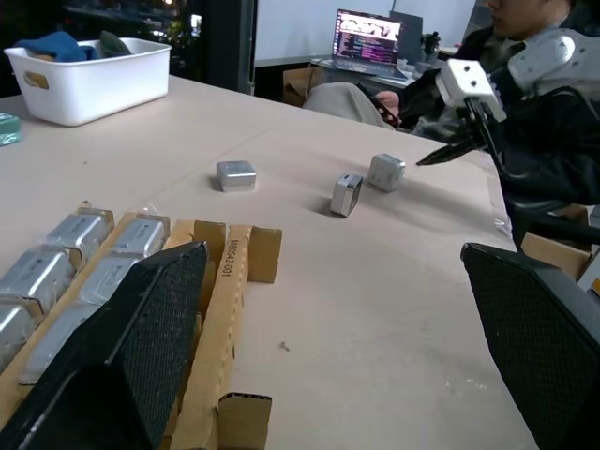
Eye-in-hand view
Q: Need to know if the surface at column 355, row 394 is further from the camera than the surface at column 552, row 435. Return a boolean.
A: true
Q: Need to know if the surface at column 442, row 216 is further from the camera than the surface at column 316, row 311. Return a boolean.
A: true
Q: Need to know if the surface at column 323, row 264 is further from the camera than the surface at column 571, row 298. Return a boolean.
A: true
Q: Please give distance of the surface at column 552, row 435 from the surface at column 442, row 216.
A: about 401 mm
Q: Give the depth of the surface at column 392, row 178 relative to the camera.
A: about 462 mm
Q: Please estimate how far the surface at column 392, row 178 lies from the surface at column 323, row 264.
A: about 185 mm
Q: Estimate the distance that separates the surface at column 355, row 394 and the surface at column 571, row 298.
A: about 186 mm
